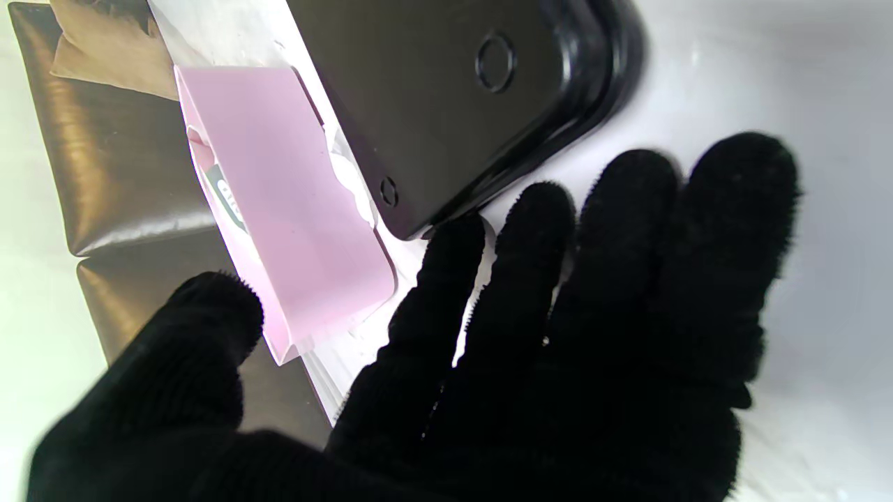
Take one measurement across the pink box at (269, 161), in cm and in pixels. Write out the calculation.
Real size ~ 15.5 cm
Edges: (230, 67), (339, 329)
Size in the image = sqrt((339 - 230)**2 + (329 - 67)**2) = 284 px
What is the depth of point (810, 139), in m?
0.068
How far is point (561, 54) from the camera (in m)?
0.078
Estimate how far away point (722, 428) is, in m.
0.079
